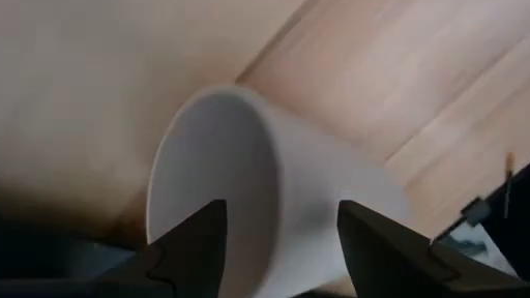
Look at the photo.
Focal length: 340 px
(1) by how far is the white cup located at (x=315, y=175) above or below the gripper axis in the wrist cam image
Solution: 1 centimetre up
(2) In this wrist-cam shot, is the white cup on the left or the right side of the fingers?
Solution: right
